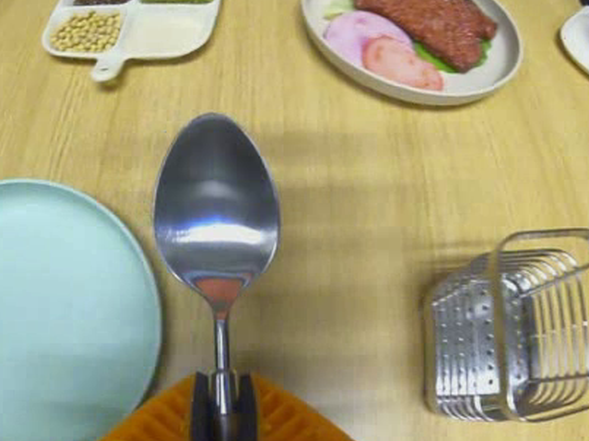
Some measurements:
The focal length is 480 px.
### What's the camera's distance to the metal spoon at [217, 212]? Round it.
around 0.16 metres

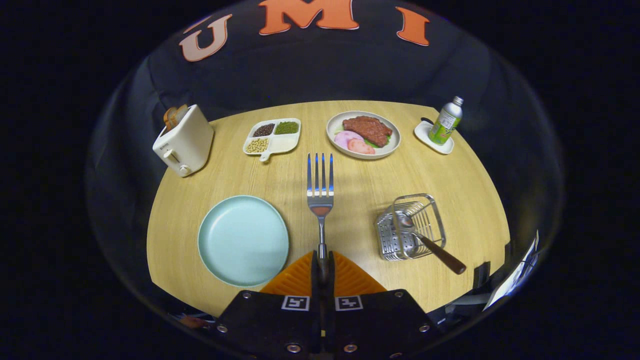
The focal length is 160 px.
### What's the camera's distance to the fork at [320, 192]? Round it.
around 0.16 metres

